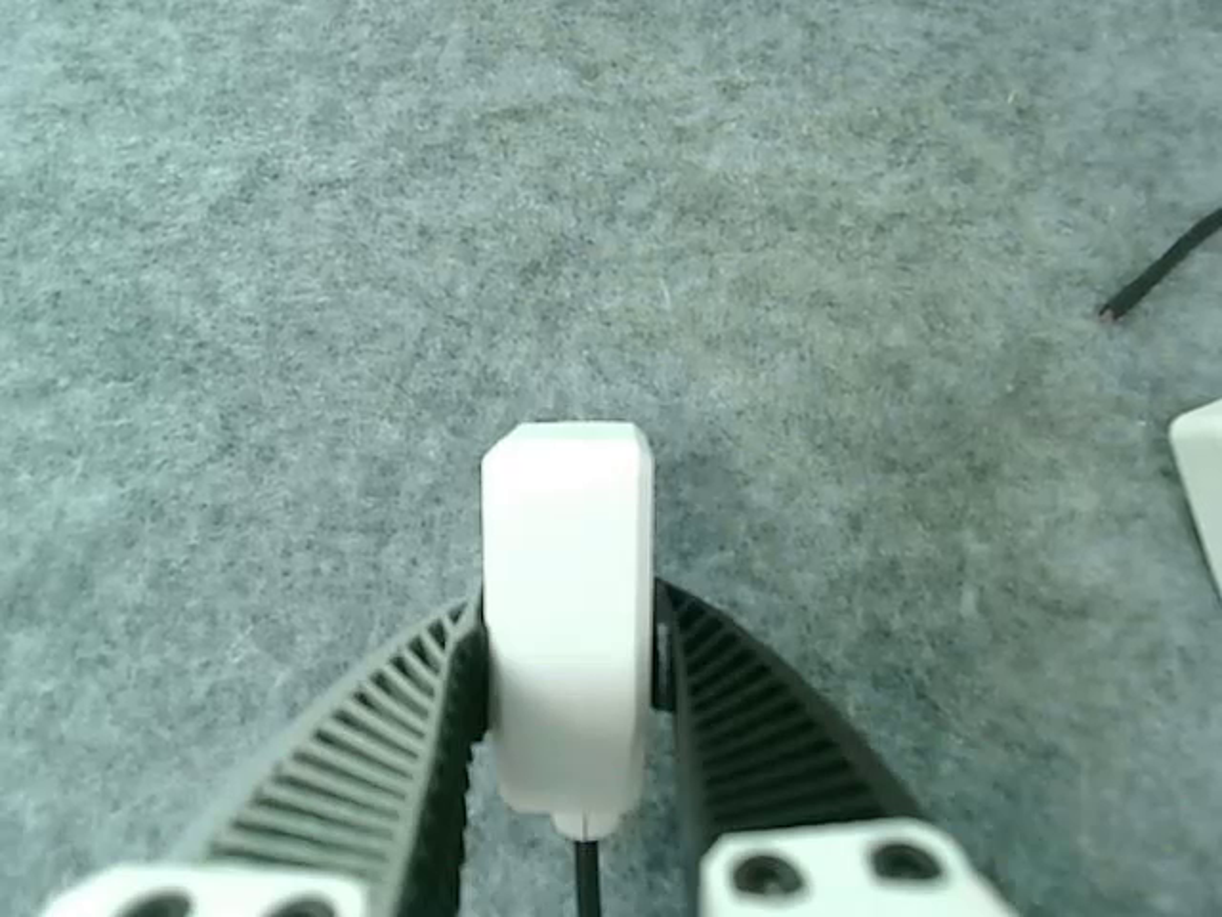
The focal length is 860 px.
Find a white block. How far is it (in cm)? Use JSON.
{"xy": [566, 486], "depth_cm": 11.2}
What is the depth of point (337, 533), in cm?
17.2
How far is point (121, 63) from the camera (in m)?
0.212
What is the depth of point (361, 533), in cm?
17.2
